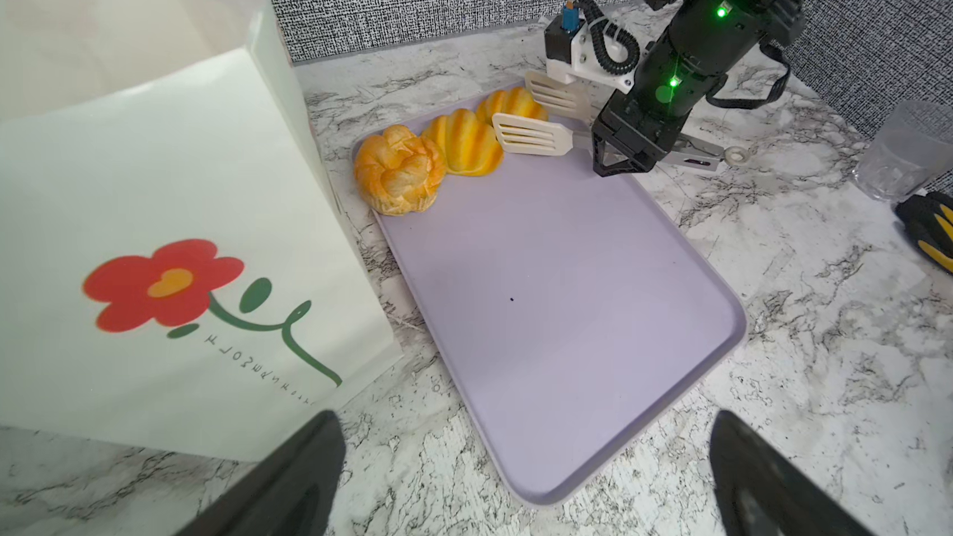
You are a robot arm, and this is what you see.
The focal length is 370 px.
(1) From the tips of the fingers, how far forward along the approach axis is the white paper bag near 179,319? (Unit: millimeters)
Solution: About 39 mm.
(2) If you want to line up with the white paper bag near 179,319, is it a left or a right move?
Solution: Left.
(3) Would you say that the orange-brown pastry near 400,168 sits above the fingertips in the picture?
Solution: Yes.
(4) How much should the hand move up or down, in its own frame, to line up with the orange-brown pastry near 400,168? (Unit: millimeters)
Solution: Down: 34 mm.
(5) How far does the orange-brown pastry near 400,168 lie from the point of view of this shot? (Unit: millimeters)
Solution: About 352 mm.
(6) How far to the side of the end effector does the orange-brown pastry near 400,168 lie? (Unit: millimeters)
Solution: Left: 111 mm.
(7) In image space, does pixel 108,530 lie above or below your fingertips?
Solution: Below.
